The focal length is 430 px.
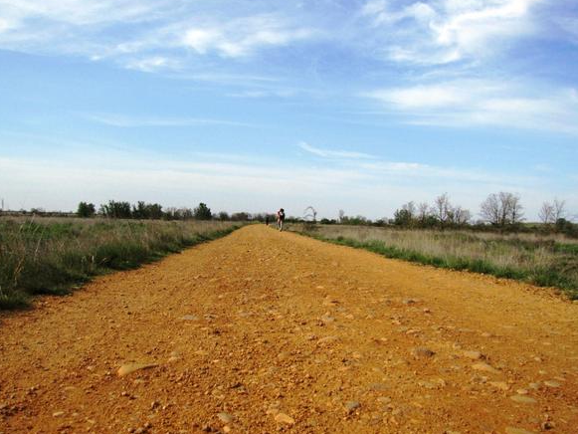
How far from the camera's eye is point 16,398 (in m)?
3.01

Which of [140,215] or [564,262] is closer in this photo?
[564,262]

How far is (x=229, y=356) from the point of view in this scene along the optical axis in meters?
3.95

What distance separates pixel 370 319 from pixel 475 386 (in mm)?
2116

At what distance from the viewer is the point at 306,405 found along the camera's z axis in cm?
297

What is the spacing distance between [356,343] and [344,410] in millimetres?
1485

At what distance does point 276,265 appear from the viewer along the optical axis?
11.1 m

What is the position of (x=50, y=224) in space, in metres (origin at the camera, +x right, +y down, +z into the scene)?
(-14.99, 0.48, 26.80)

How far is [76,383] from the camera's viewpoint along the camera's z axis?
3316mm

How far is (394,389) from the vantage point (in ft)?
10.6

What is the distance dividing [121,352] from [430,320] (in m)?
3.61

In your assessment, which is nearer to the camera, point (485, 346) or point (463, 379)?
point (463, 379)

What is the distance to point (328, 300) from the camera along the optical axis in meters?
6.56

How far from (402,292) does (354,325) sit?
2.66 meters

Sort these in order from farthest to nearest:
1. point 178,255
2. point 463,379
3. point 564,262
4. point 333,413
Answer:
point 178,255
point 564,262
point 463,379
point 333,413

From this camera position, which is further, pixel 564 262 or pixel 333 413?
pixel 564 262

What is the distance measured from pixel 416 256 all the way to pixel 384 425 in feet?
37.1

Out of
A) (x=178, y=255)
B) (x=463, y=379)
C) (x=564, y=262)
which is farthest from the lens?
(x=178, y=255)

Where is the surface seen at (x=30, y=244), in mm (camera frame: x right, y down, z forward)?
(-5008, 534, 8251)

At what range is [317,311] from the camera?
5822 mm

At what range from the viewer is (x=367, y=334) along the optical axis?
4671 millimetres

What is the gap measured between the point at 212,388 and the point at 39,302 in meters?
4.30

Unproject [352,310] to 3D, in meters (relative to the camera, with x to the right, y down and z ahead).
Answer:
(0.86, 1.27, 5.87)
